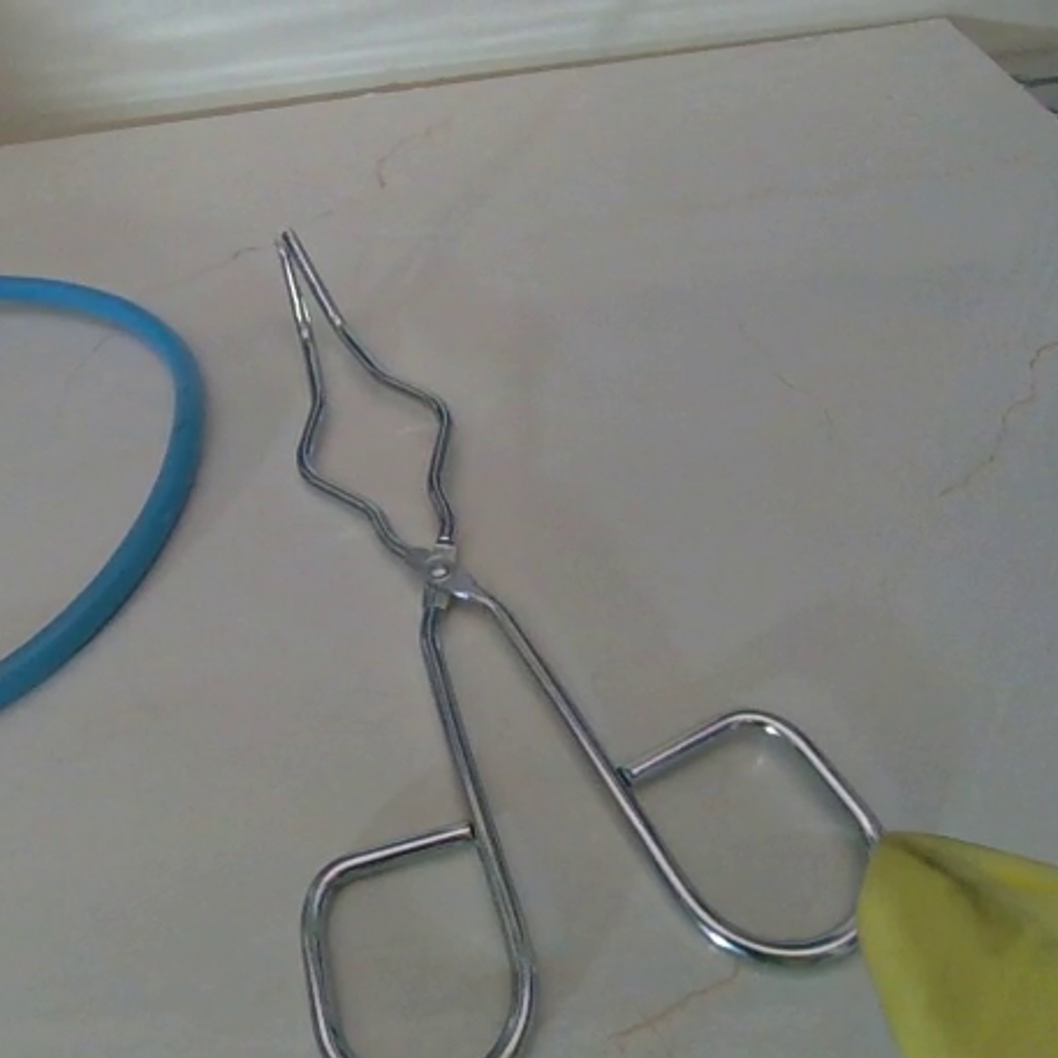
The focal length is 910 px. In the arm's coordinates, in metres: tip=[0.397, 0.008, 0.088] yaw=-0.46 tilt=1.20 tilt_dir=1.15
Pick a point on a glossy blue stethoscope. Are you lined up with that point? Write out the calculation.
Glossy blue stethoscope: at (184, 417)
Where the gripper would land, going straight down: (456, 1056)
Error right in the picture ≈ -0.071 m
Error up in the picture ≈ 0.163 m
Picture right, in the arm's axes = (cos(yaw), sin(yaw)) = (cos(-0.46), sin(-0.46)) = (0.896, -0.444)
Picture up, in the arm's axes = (-sin(yaw), cos(yaw)) = (0.444, 0.896)
Move = error right × picture right + error up × picture up = -0.071 × (0.896, -0.444) + 0.163 × (0.444, 0.896) = (0.009, 0.178) m
New position = tip + move = (0.397, 0.008) + (0.009, 0.178) = (0.406, 0.186) m
Length of the move = √(0.009² + 0.178²) = 0.178 m
Lined up (within 0.02 m)? 0.178 ≥ 0.02, so no
